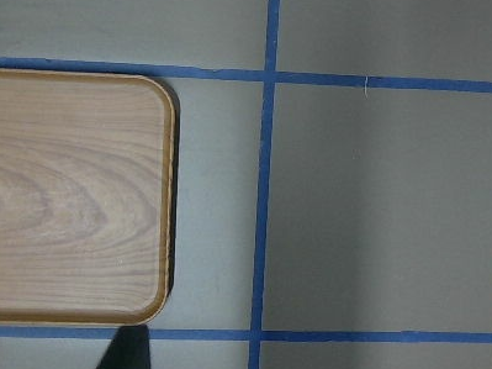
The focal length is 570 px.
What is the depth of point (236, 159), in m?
0.514
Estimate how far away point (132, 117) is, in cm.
50.2
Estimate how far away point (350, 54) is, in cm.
51.3
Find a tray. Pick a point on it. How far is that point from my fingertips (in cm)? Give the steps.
Where the fingertips would meet: pixel (320, 336), depth ~ 16.0 cm
Tray: pixel (14, 190), depth ~ 50.0 cm
Forward = object depth - fingertip depth = 50.0 - 16.0 = 34.0 cm
Right of the fingertips ~ -24.3 cm
Down from the fingertips ~ -0.4 cm
Distance = sqrt(forward**2 + right**2 + down**2) = sqrt(34.0**2 + (-24.3)**2 + (-0.4)**2) = 41.8 cm
